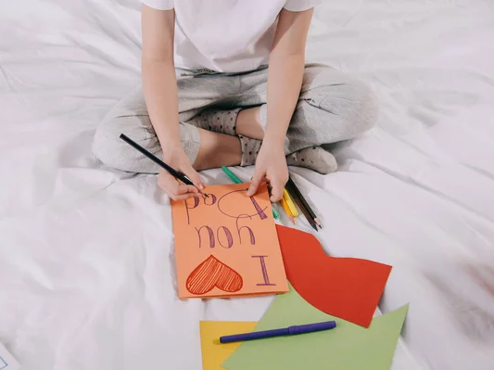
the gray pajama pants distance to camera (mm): 1270
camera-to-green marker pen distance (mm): 1136
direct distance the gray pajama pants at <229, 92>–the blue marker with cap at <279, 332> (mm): 489
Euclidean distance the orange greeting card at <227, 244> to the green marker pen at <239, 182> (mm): 139
